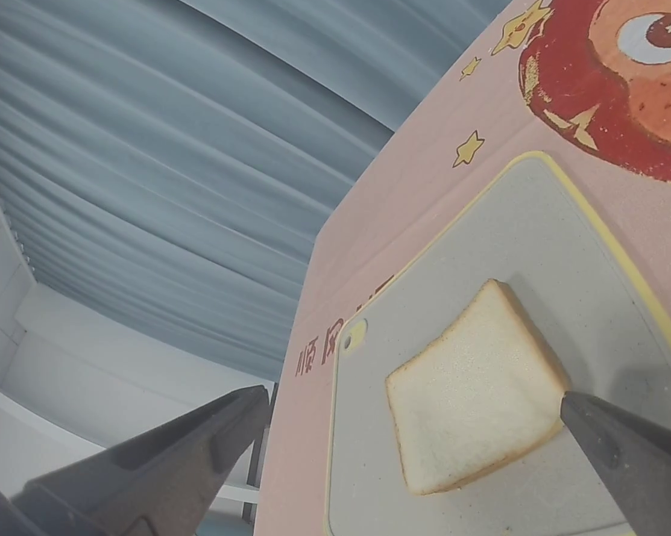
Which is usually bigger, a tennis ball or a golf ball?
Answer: A tennis ball is bigger than a golf ball.
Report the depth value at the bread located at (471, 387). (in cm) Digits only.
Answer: 12.7
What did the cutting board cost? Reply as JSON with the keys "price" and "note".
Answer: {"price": null, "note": "The price can't be told from the photo."}
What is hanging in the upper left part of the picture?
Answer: A blue-grey curtain
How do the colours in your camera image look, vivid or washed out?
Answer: The colours look rather pale and washed out.
